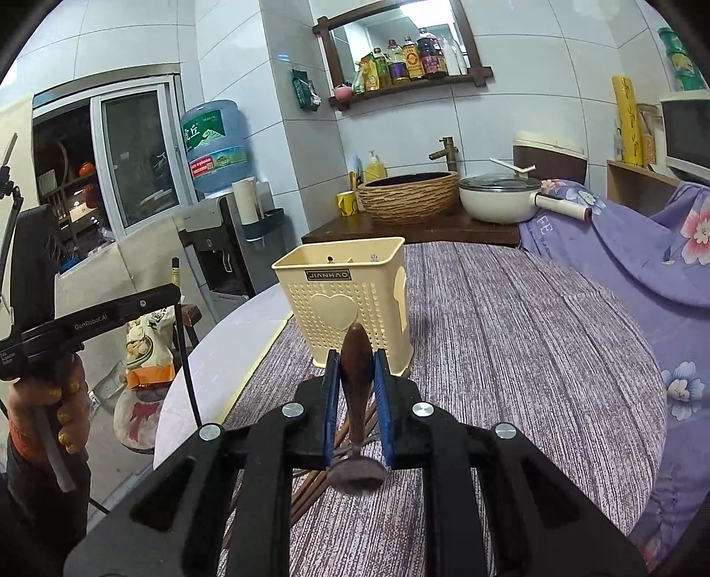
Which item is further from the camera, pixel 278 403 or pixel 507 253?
pixel 507 253

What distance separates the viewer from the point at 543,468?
0.156 feet

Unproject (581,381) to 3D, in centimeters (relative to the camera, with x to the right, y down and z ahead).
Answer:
(26.2, 11.0, 22.1)

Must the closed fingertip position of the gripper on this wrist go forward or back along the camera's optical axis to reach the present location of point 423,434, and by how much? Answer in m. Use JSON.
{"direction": "back", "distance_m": 0.058}

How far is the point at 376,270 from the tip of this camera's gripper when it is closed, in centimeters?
13.7

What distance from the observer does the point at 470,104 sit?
0.902 metres

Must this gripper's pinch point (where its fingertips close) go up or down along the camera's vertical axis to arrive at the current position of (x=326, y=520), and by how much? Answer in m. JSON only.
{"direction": "down", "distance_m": 0.167}

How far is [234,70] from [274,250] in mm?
900

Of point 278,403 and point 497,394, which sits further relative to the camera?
point 278,403

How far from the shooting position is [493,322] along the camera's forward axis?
0.366 metres

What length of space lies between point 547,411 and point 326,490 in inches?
9.24

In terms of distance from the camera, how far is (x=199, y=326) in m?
1.172

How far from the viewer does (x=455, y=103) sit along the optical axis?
0.929m

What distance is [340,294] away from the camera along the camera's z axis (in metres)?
0.286

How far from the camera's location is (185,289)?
109.9 centimetres

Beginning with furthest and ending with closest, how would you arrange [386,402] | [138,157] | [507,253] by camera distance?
1. [138,157]
2. [507,253]
3. [386,402]

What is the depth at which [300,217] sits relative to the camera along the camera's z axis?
1105 mm

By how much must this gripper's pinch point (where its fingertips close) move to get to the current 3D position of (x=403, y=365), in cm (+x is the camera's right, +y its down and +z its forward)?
(5.8, 5.9, 19.3)

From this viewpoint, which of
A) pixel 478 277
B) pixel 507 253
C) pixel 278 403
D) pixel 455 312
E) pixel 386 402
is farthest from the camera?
pixel 507 253

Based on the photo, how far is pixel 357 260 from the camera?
1.098ft

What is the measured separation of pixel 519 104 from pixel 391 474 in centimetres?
128.1

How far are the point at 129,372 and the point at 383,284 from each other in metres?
0.680

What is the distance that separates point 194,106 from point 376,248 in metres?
1.382

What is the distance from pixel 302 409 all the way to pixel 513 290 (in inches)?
17.76

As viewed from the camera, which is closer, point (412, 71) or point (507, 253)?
point (507, 253)

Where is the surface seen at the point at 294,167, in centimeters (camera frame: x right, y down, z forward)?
(-24.0, -47.6, 100.4)

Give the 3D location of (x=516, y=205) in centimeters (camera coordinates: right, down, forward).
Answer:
(46.2, -23.1, 65.8)
